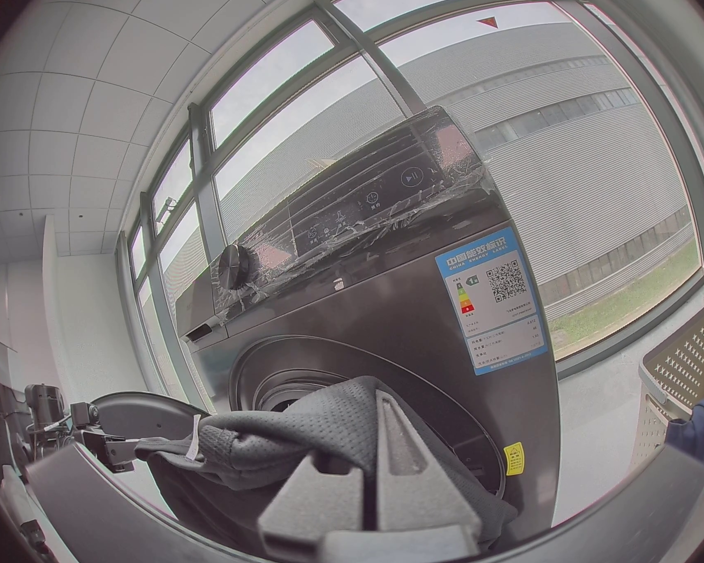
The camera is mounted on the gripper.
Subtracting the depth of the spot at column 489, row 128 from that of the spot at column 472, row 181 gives -22.0 inches.
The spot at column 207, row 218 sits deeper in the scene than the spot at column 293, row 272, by 45.4 inches.
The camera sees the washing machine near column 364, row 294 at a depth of 7.7 inches.
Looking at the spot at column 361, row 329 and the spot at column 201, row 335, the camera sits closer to the spot at column 361, row 329.
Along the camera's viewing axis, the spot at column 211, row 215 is 54.9 inches out.
